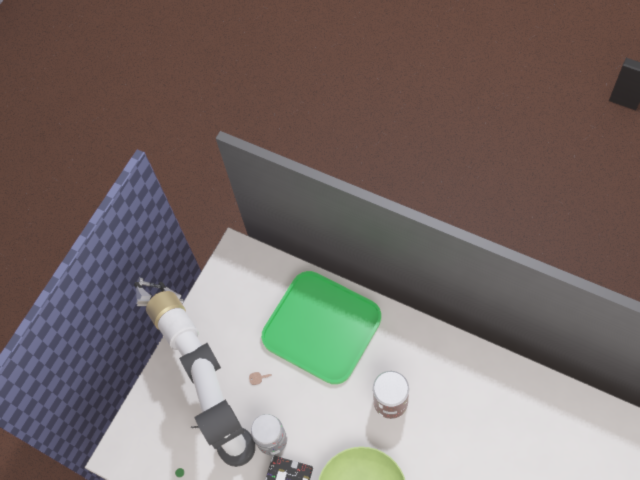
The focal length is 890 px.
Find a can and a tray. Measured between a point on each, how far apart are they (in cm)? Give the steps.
Can: at (390, 394), depth ≈ 178.6 cm
Tray: at (321, 327), depth ≈ 197.0 cm
Difference across the image ≈ 18.1 cm
Depth difference = 197.0 − 178.6 = 18.4 cm
Total distance = √(difference across the image² + depth difference²) = √(18.1² + 18.4²) = 25.8 cm
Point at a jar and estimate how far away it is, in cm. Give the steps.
Location: (269, 434)
Edges: (254, 441), (283, 427)
Span in the image = √((283 − 254)² + (441 − 427)²) = 32 px
Real span ≈ 6.3 cm
Depth = focal length × real span / span in the image = 890 × 6.3 / 32 = 175.2 cm
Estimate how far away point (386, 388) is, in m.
1.791
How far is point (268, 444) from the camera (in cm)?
177.3
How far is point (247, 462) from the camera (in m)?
1.849
